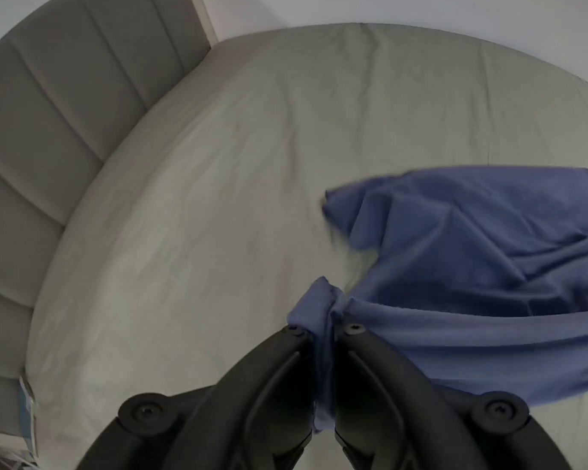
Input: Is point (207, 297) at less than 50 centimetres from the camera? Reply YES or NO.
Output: YES.
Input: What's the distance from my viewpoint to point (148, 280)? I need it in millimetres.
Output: 226
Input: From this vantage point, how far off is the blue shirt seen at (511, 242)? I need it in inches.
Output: 6.1
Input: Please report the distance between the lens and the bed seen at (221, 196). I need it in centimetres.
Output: 25.1
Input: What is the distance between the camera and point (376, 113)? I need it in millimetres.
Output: 258
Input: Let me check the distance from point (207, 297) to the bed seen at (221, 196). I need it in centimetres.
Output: 10.6
